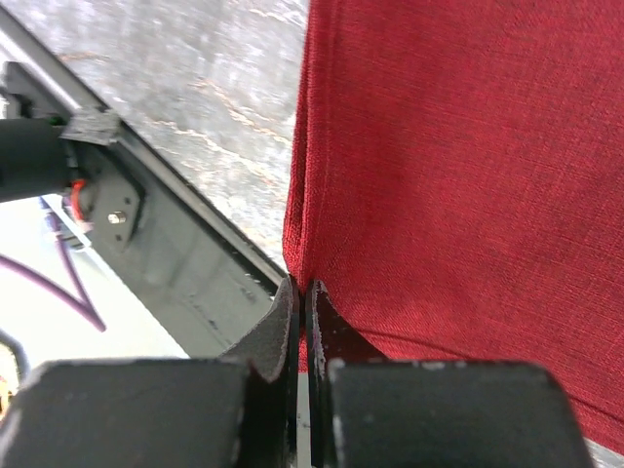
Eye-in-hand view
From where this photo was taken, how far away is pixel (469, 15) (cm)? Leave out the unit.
14.7

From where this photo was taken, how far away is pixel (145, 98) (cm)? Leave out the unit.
26.8

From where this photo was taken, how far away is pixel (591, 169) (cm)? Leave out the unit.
14.2

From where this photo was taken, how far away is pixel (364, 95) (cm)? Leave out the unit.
17.3

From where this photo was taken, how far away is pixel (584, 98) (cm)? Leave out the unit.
13.7

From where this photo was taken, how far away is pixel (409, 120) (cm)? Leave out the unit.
16.9

